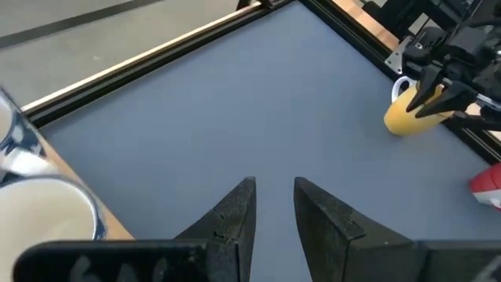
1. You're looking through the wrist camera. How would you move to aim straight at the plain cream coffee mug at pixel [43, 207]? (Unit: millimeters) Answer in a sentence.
Shift it 167 mm left and 54 mm down.
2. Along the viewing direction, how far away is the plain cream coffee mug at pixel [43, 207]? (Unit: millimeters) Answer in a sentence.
I'd estimate 188 mm.
